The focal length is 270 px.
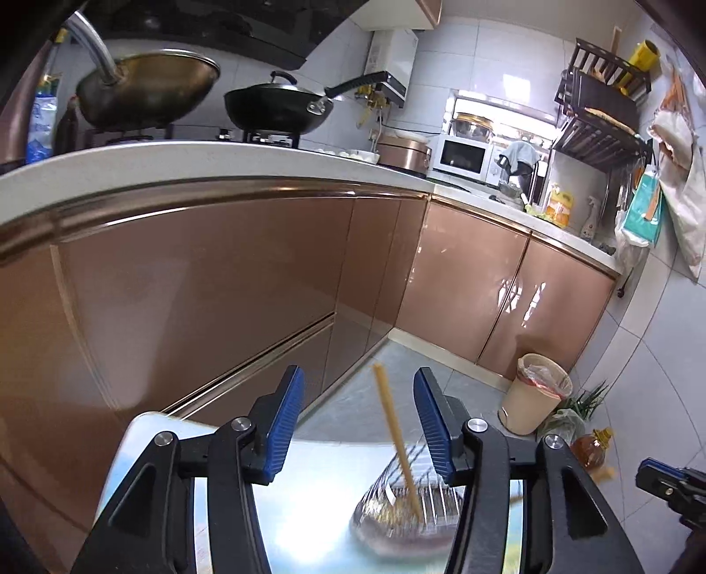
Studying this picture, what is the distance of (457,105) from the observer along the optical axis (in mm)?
1332

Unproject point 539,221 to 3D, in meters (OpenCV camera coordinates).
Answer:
(0.693, -0.301, 0.837)

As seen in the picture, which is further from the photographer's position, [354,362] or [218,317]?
[354,362]

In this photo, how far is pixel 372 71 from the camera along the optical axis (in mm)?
1045

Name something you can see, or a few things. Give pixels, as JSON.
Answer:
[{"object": "basket", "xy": [406, 516]}]

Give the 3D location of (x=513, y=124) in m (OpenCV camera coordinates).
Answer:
(0.969, -1.091, 1.222)

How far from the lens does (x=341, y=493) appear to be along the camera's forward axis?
267 millimetres

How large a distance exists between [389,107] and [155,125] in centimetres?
150.0

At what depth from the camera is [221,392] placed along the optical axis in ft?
1.410

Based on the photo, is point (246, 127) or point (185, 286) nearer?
point (185, 286)

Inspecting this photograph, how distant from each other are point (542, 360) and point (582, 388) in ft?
0.770

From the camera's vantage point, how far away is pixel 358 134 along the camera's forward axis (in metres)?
1.332

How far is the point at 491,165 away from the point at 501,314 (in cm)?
84.3

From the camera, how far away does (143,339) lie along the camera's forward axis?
0.876ft

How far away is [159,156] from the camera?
0.650ft

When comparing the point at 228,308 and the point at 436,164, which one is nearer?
the point at 228,308

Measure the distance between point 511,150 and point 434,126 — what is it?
0.562 metres

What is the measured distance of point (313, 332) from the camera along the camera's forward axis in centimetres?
65.6
